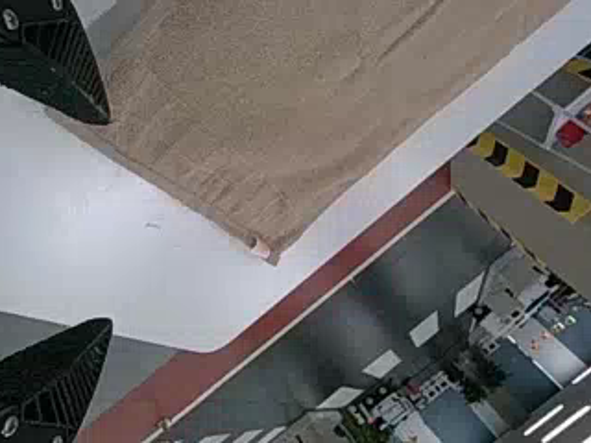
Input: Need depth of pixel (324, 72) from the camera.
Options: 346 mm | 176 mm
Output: 346 mm
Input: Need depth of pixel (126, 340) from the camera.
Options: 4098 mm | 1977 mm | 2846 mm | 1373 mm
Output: 1977 mm
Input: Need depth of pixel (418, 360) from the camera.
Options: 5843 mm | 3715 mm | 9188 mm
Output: 9188 mm
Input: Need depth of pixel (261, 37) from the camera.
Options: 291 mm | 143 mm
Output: 291 mm
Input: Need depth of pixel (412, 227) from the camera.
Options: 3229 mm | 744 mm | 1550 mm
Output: 3229 mm
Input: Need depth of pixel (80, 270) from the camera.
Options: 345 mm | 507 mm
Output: 345 mm
